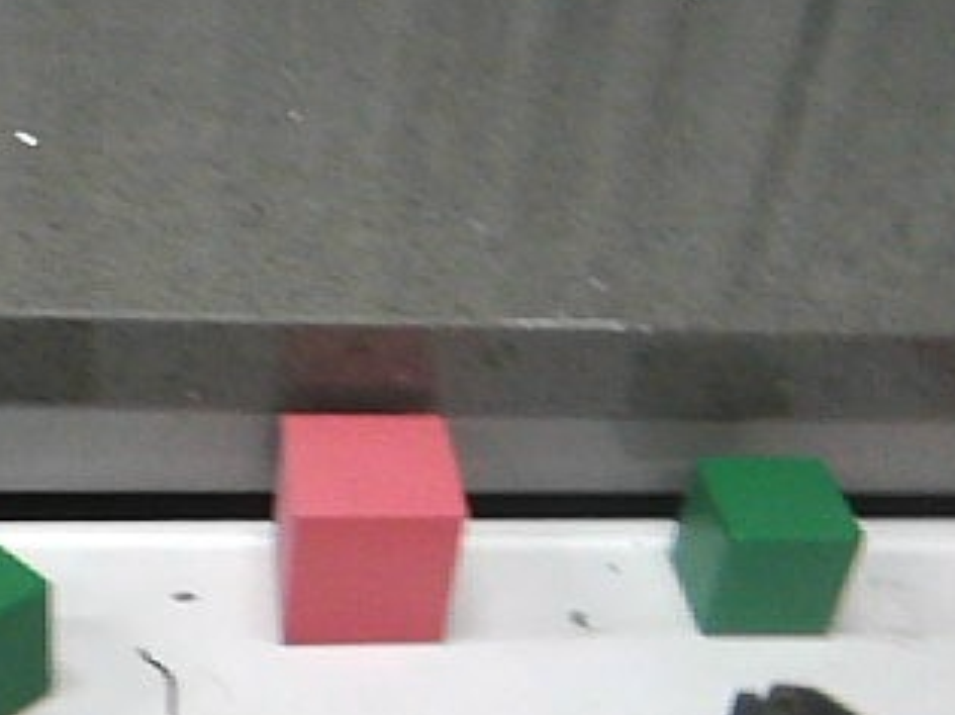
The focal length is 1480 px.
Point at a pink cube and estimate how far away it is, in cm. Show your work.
Location: (365, 486)
Opposite edges: (371, 416), (371, 640)
Size in pixels = 640 - 416 = 224 px
True size ~ 8.1 cm
Depth = focal length * true size / size in pixels = 1480 * 8.1 / 224 = 53.5 cm
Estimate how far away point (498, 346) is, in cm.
55.1
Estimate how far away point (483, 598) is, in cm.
56.2
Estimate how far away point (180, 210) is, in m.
0.603
